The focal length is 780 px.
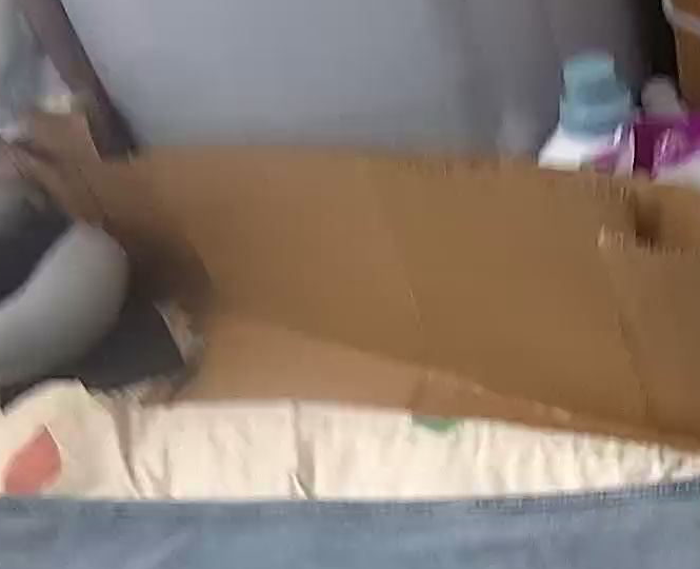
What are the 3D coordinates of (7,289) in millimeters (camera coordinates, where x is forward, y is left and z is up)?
(874, 410, 9)

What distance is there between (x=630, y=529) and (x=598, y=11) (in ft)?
1.520

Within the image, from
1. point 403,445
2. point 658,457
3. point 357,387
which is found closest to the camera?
point 658,457

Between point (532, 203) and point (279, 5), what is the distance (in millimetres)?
276

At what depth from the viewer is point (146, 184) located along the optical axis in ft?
2.755

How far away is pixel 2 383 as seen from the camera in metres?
0.808

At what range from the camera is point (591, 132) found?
0.570 m

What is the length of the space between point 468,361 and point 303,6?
33.7cm

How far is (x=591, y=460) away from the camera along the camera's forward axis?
1.858ft

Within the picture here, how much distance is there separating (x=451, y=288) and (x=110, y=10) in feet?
1.468

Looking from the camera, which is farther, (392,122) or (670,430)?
(392,122)

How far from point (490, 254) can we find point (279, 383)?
309mm

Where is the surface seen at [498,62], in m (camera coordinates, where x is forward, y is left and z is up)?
(0.606, -0.113, 0.181)

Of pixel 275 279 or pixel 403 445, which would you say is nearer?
pixel 403 445

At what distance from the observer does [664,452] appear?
0.547 metres

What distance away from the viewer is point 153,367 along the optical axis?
864mm

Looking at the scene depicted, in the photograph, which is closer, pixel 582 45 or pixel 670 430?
pixel 670 430

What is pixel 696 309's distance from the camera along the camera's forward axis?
443 mm

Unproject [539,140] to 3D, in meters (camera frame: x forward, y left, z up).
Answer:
(0.627, -0.152, 0.122)

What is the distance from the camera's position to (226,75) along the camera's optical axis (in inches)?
28.09

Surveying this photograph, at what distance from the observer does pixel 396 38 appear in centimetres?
59.5

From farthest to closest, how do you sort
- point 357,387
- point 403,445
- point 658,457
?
point 357,387, point 403,445, point 658,457

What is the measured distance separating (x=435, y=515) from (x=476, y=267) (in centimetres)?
19.4
